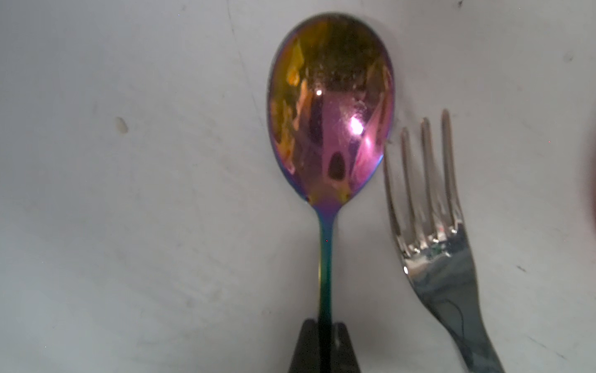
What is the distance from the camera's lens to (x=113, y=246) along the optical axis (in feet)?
0.327

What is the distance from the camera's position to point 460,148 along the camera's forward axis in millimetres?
89

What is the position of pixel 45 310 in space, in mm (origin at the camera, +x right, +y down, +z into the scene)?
(-82, 38, 102)

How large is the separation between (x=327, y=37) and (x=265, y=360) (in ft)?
0.324

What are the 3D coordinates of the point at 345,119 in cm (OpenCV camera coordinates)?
(1.4, -1.8, 7.9)

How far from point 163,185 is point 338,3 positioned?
0.267 feet

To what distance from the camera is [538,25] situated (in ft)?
0.279

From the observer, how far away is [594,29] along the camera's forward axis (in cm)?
8.3

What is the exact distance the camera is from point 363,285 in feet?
0.309

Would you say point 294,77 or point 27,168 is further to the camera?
point 27,168

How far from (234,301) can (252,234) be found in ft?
0.072

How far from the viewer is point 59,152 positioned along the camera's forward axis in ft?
0.328

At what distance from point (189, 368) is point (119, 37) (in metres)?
0.105

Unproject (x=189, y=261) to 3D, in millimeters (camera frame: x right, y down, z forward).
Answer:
(-35, 23, 98)

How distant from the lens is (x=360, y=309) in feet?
0.310

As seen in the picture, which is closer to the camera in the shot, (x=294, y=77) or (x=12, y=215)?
(x=294, y=77)

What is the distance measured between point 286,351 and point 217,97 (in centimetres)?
8.3

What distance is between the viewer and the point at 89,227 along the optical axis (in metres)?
0.100

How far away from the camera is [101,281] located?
0.329 feet

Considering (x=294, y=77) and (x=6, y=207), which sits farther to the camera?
(x=6, y=207)

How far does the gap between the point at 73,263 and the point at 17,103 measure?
2.07 inches
